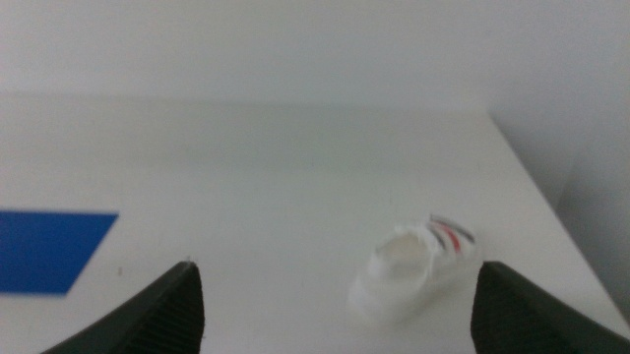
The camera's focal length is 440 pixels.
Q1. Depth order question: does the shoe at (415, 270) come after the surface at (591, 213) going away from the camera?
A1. nope

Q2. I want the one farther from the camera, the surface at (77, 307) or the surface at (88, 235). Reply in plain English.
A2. the surface at (88, 235)

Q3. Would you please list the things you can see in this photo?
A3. A white object with red and black markings, a flat blue shape, a pale surface, a pale wall and two dark gripper fingers.

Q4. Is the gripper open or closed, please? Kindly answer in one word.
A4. Open

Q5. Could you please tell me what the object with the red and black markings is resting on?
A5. A pale, flat surface

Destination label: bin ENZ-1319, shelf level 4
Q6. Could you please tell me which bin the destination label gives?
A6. The destination label gives bin ENZ-1319.

